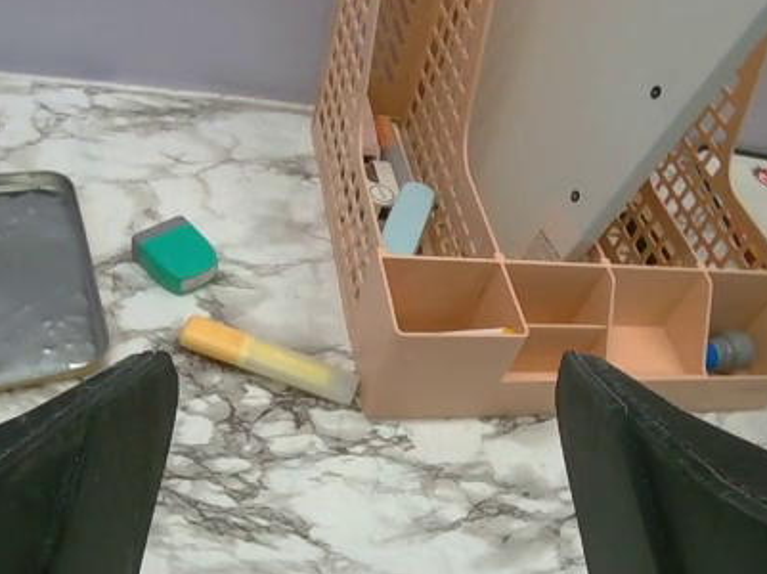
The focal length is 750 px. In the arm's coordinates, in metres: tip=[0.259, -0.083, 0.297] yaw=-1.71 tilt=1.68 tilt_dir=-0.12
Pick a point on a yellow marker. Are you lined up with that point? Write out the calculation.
Yellow marker: pixel (203, 335)
Going straight down, the gripper lands: below the picture
Error right in the picture ≈ -0.057 m
Error up in the picture ≈ 0.226 m
Picture right, in the arm's axes = (cos(yaw), sin(yaw)) = (cos(-1.71), sin(-1.71)) = (-0.139, -0.990)
Picture up, in the arm's axes = (-sin(yaw), cos(yaw)) = (0.990, -0.139)
Move = error right × picture right + error up × picture up = -0.057 × (-0.139, -0.990) + 0.226 × (0.990, -0.139) = (0.232, 0.025) m
Target = tip + move = (0.259, -0.083) + (0.232, 0.025) = (0.491, -0.058) m
Distance to move = √(0.232² + 0.025²) = 0.233 m
Lined up (within 0.02 m)? 0.233 ≥ 0.02, so no
